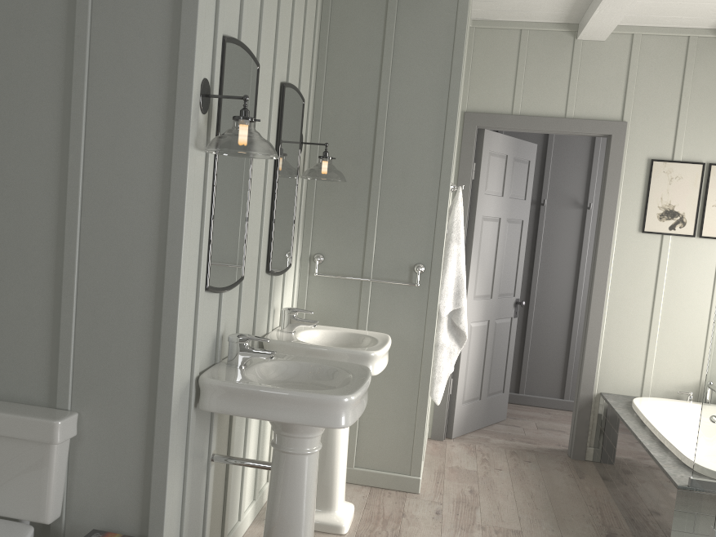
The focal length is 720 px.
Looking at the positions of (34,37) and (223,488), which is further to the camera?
(223,488)

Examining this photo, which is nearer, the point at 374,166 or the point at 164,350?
the point at 164,350

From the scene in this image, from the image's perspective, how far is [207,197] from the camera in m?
2.33

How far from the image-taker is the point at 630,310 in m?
4.70

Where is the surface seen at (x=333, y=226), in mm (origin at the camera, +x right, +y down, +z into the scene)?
(-133, -226, 3893)

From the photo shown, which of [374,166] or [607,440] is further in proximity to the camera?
[607,440]

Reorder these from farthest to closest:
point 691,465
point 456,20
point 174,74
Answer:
point 456,20 → point 691,465 → point 174,74

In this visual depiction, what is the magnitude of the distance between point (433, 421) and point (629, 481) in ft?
4.56

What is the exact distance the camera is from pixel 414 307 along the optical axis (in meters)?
3.86

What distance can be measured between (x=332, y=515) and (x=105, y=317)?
165 cm

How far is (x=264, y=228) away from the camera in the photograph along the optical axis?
3.07 m

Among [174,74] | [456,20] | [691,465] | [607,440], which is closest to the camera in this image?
[174,74]

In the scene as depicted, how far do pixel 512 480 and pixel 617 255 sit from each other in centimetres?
158

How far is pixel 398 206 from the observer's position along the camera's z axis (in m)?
3.84

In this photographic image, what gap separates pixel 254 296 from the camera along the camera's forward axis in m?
3.05

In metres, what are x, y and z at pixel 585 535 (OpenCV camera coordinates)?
(1.12, 1.32, 3.60)

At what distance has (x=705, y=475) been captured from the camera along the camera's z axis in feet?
9.65

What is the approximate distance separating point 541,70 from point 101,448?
3.63 metres

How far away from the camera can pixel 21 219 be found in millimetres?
2241

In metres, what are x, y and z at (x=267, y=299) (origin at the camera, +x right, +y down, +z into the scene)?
(-0.41, 0.14, 3.28)

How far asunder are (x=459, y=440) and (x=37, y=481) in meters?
3.29

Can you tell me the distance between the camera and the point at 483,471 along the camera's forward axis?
439 cm

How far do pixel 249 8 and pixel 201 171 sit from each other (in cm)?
72
